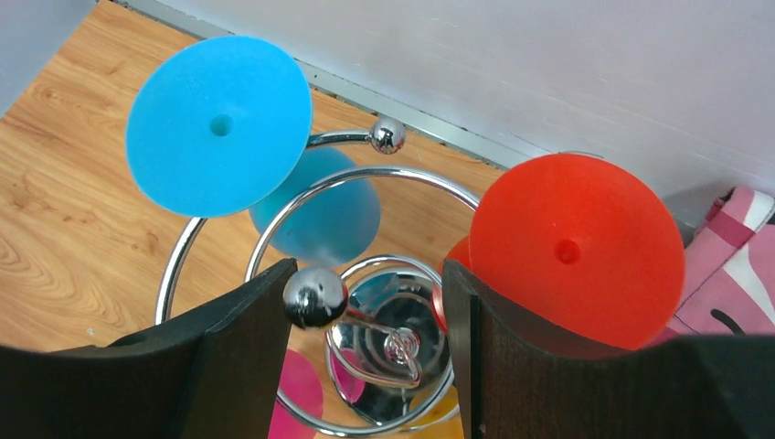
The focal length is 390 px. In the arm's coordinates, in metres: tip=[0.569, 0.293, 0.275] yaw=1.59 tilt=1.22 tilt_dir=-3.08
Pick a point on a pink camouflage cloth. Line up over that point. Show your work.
Pink camouflage cloth: at (725, 305)
Where the gripper would land: (400, 324)
Error right in the picture ≈ 0.249 m
Error up in the picture ≈ 0.008 m
Picture right, in the arm's axes = (cos(yaw), sin(yaw)) = (cos(1.59), sin(1.59)) = (-0.019, 1.000)
Picture up, in the arm's axes = (-sin(yaw), cos(yaw)) = (-1.000, -0.019)
Move = error right × picture right + error up × picture up = 0.249 × (-0.019, 1.000) + 0.008 × (-1.000, -0.019) = (-0.013, 0.249) m
Goal = tip + move = (0.569, 0.293) + (-0.013, 0.249) = (0.556, 0.542) m
Distance to move = √((-0.013)² + 0.249²) = 0.249 m
Lined up to begin with (within 0.02 m)? 0.249 ≥ 0.02, so no
